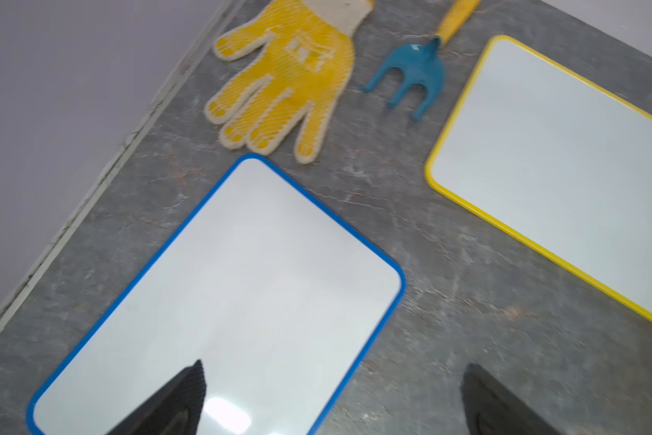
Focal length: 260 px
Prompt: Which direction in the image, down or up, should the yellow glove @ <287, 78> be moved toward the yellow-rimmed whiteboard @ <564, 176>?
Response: Down

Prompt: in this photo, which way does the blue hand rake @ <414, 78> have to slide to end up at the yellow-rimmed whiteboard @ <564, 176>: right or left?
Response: Right

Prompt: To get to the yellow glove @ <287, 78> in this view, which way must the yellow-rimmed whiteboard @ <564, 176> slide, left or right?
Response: Left

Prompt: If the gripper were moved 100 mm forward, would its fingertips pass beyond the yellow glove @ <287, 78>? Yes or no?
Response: No

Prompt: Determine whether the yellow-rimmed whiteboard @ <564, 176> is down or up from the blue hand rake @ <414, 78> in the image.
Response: Down

